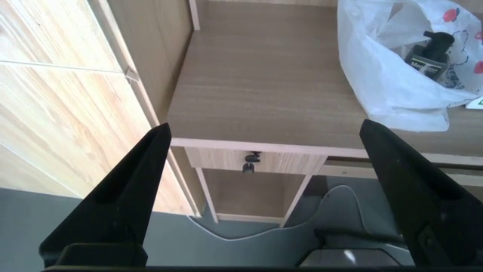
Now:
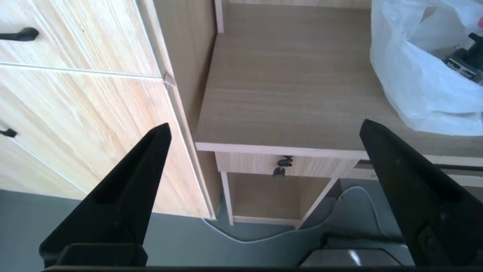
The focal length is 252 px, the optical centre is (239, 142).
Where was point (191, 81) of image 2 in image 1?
[161, 77]
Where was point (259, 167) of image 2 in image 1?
[231, 163]
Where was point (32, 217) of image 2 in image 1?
[18, 214]
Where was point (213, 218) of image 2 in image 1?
[198, 216]
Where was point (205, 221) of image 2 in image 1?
[190, 218]
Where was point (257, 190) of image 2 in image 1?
[242, 187]
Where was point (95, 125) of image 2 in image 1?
[67, 120]
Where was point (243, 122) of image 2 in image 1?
[210, 118]
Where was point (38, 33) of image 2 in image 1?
out of view
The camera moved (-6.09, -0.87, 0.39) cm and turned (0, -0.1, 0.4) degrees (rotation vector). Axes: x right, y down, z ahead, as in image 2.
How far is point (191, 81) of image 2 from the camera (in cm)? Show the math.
Match in image 1: (161, 77)
Lens distortion: small
With the camera's turn undone = (161, 77) rotated by (0, 0.1, -0.4) degrees = (161, 78)
Shift in x = 161 - 191 = -30 px
Pixels from centre = 161 - 239 = -78 px
Depth = (focal length * move right - pixels from centre * move ahead) / shift = (252 * (-6.09) - (-78) * 0.39) / (-30) = (-1534.68 - (-30.42)) / (-30) = -1504.26 / (-30) = 50.1 cm
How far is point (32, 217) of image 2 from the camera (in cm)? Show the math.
Match in image 1: (18, 214)
Lens distortion: small
With the camera's turn undone = (18, 214) rotated by (0, 0.1, -0.4) degrees = (19, 215)
Shift in x = 19 - 32 = -13 px
Pixels from centre = 19 - 239 = -220 px
Depth = (focal length * move right - pixels from centre * move ahead) / shift = (252 * (-6.09) - (-220) * 0.39) / (-13) = (-1534.68 - (-85.8)) / (-13) = -1448.88 / (-13) = 111.5 cm
